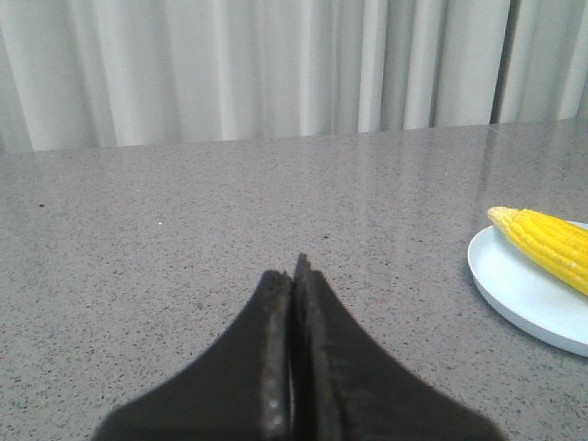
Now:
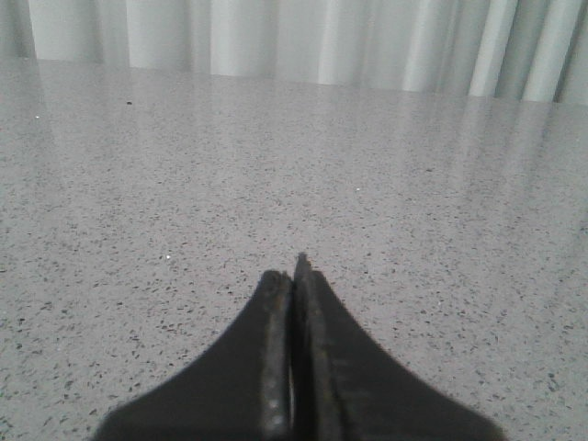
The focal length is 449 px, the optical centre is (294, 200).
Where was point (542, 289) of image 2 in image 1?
[412, 356]
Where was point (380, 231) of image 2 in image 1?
hidden
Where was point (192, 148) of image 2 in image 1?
[113, 256]
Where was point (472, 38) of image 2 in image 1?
[352, 85]
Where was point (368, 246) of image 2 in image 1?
hidden
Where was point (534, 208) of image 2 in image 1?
[408, 266]
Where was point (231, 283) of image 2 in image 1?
hidden
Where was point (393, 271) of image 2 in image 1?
hidden
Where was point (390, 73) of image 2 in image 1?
[287, 123]
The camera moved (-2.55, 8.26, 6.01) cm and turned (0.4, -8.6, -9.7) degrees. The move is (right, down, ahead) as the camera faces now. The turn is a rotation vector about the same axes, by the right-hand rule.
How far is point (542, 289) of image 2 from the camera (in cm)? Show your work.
Same point in image 1: (412, 356)
Lens distortion: small
Corrected for the turn = (412, 356) rotated by (-0.4, 8.6, 9.7) degrees = (457, 392)
Parallax in y = 392 - 289 = 103 px
Pixels from centre = 392 - 200 = 192 px
Depth = (focal length × move down - pixels from centre × move ahead) / parallax = (449 × 8.26 - 192 × 6.01) / 103 = (3708.74 - 1153.92) / 103 = 2554.82 / 103 = 24.8 cm
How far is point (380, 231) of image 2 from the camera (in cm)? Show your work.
Same point in image 1: hidden, so can't triangulate
Depth ≈ 30.0 cm
